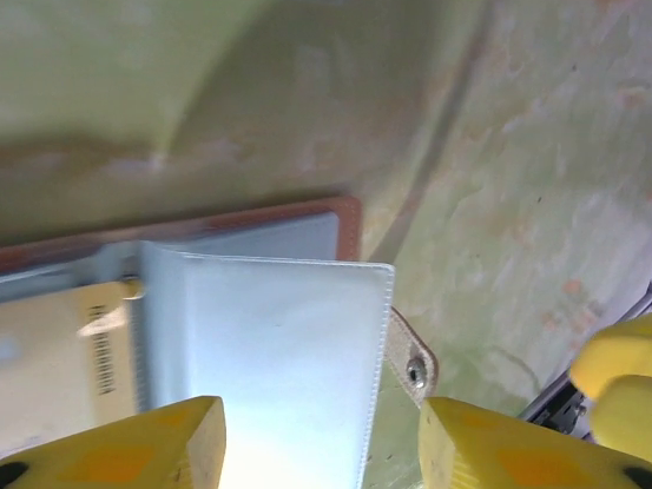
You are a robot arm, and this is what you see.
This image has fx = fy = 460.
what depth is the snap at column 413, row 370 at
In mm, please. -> 157 mm
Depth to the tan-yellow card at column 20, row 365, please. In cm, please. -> 9.6 cm
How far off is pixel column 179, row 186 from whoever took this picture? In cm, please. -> 12.0 cm
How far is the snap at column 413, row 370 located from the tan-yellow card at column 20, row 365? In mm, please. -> 113 mm
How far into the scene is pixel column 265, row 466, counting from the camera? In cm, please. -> 13.4 cm
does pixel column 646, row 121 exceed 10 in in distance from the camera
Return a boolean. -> True
